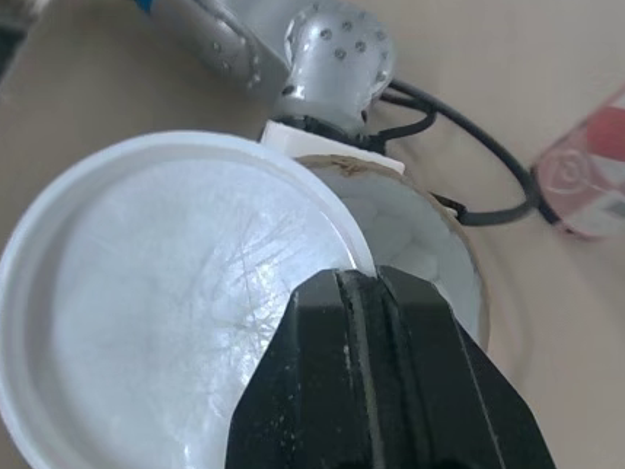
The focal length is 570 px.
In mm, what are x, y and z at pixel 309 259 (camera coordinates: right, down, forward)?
(-1, 5, 105)

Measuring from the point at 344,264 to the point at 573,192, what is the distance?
0.263 meters

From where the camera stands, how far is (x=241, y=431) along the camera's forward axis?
62mm

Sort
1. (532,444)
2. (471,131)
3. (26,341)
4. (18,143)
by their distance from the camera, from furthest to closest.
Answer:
(471,131)
(18,143)
(26,341)
(532,444)

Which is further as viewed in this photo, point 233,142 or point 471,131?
point 471,131

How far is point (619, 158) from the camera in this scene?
0.954 ft

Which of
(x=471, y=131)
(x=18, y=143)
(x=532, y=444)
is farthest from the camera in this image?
(x=471, y=131)

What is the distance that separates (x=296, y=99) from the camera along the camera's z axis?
0.251m

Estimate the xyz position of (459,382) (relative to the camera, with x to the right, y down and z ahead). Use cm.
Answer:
(1.6, 1.6, 6.3)

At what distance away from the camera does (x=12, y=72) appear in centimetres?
27.4

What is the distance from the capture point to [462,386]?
0.063 m

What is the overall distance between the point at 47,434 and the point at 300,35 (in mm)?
208

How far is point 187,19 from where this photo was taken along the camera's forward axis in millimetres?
267

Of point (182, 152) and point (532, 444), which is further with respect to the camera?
point (182, 152)

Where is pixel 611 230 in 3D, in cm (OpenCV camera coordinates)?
(17.5, -0.2, 33.4)

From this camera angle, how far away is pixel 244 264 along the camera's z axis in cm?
10.8

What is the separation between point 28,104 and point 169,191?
204 mm

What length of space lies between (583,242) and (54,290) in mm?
319

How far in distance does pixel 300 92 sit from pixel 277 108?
14 millimetres

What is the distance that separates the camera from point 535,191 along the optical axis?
0.344m

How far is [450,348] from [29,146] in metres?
0.250

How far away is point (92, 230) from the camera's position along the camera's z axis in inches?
4.20
